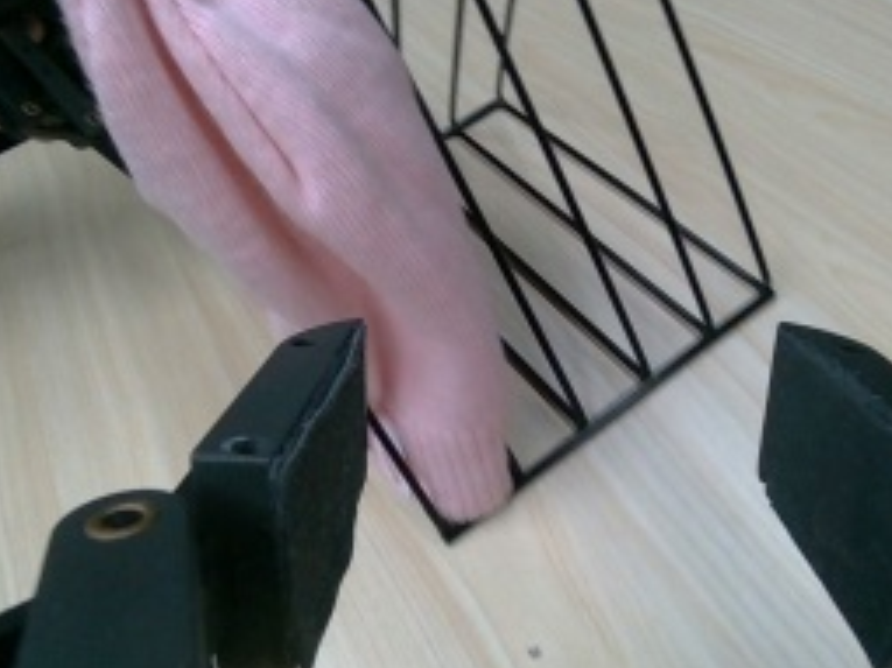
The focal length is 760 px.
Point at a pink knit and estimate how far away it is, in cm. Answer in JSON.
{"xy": [243, 64], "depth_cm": 17.4}
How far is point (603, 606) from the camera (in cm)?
24.5
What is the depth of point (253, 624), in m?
0.073
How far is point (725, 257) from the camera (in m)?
0.318
